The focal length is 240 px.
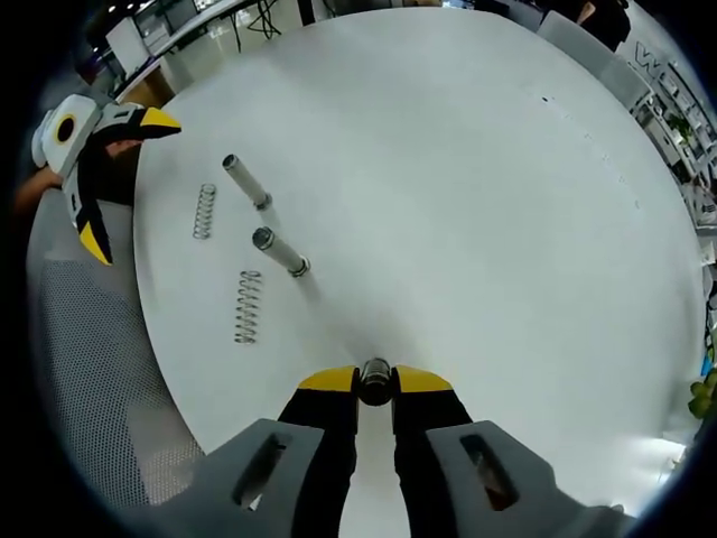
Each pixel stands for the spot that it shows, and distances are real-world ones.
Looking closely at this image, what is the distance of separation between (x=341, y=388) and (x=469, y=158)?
20.4 cm

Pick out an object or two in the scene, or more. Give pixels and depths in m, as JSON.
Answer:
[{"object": "end metal pin", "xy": [375, 378], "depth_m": 0.105}]

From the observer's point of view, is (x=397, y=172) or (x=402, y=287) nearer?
(x=402, y=287)

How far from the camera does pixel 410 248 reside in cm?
16.4

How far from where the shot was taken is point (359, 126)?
20.0 cm

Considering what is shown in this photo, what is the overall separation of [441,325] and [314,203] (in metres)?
0.130

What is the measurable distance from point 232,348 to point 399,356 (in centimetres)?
12.2

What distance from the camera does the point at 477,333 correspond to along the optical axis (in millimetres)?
145

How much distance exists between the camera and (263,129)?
0.685ft

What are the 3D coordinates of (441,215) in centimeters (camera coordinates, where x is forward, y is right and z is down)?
(17.0, 5.6, -3.7)

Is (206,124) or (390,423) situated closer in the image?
(390,423)

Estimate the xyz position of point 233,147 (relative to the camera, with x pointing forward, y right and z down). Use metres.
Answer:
(0.205, -0.146, -0.128)

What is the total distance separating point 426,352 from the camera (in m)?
0.144

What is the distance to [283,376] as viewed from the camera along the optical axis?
14.4 cm

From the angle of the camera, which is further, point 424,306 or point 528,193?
point 528,193

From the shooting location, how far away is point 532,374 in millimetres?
133

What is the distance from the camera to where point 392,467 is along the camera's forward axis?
12.1cm

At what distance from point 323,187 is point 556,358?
0.772 ft
